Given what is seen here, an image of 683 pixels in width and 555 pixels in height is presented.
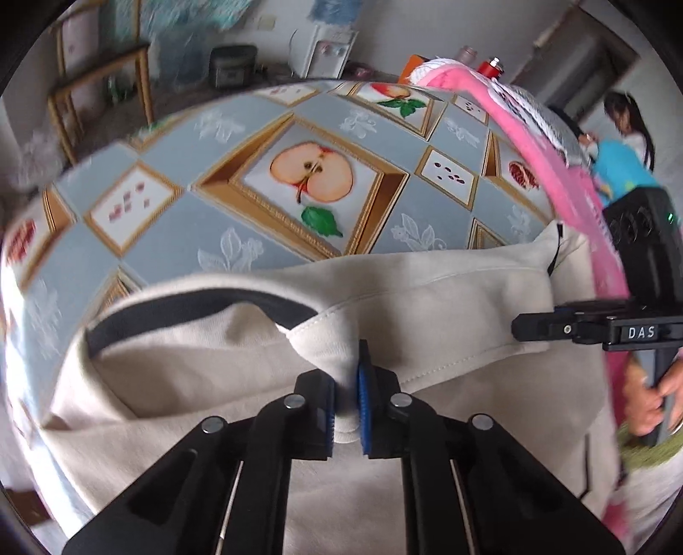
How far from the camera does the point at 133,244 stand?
0.135 meters

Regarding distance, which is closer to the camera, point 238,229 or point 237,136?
point 238,229

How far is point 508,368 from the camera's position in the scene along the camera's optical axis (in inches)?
6.37

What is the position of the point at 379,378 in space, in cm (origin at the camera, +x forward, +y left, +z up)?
(9.2, -1.4, -3.3)

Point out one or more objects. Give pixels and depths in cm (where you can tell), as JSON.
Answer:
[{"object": "fruit-print cloth", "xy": [316, 179], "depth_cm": 19.8}, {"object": "wooden chair", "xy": [100, 70]}, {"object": "pink blanket", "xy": [533, 127], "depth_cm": 44.9}, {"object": "cream sweatshirt", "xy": [427, 308], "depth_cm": 13.4}, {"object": "black-lined collar", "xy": [187, 303], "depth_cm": 10.3}]

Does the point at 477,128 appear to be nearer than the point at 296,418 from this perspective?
No

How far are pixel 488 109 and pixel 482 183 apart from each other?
0.281 m

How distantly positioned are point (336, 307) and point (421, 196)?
168 millimetres

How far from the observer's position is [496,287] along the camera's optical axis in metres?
0.153

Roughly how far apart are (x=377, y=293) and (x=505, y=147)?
1.204 ft

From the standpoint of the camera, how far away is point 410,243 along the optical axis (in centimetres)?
19.8

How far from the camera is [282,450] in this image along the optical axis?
0.059m

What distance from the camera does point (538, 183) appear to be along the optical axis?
0.292 meters

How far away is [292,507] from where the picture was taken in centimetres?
9.3

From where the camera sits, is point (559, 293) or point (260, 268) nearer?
point (260, 268)

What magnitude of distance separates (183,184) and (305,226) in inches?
4.03

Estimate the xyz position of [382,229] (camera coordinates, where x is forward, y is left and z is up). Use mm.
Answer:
(196, -31, 44)

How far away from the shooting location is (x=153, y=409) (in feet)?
0.314
